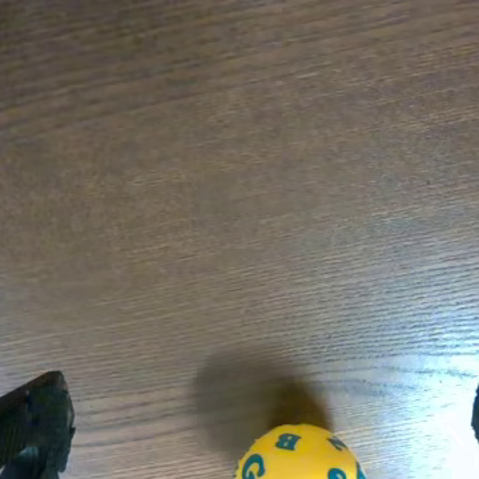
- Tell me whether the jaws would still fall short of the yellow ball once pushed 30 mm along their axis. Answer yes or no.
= yes
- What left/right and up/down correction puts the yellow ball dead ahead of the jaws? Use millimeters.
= right: 9, down: 97
